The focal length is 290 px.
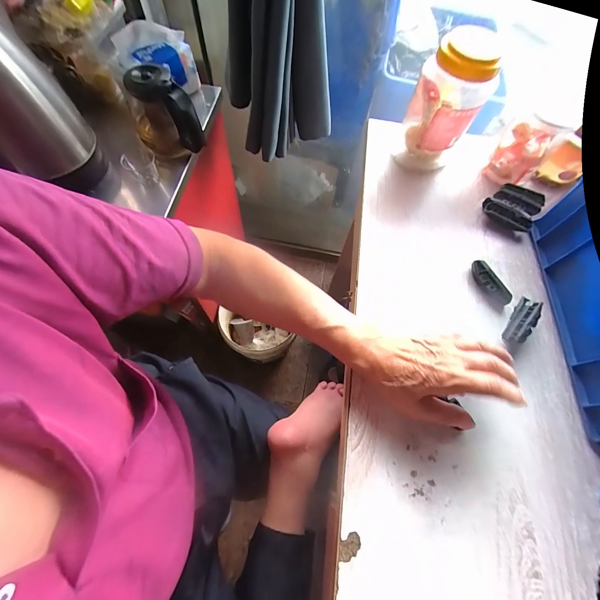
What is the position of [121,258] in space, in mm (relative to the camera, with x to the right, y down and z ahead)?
(-148, -34, 240)

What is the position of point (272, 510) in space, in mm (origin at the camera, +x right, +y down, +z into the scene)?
(-42, 328, 453)

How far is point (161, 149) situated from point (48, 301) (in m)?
0.50

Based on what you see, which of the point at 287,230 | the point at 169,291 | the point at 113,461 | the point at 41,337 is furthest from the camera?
the point at 287,230

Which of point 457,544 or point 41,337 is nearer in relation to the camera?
point 41,337

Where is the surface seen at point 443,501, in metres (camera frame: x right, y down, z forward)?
(0.153, 0.214, 0.309)

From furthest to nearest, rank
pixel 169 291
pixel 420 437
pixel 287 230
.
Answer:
pixel 287 230, pixel 420 437, pixel 169 291

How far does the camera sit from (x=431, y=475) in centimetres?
31.9

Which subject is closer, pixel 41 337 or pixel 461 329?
pixel 41 337

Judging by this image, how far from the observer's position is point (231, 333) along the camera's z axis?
42.69 inches

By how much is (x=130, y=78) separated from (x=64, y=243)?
1.564ft

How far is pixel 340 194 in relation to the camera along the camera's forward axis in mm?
1299

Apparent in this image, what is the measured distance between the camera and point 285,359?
45.41 inches

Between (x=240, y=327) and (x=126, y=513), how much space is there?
82.6 centimetres

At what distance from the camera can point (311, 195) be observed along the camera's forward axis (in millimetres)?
1309

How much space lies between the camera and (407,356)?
0.31 metres

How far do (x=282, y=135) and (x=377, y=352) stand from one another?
49.2 cm

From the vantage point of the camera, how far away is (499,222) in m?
0.47

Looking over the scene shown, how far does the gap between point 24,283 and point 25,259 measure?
1.5 centimetres

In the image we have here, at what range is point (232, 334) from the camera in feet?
3.56

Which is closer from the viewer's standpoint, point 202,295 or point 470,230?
point 202,295

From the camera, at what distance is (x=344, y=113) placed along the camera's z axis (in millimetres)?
906

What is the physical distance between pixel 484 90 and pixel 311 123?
1.031ft
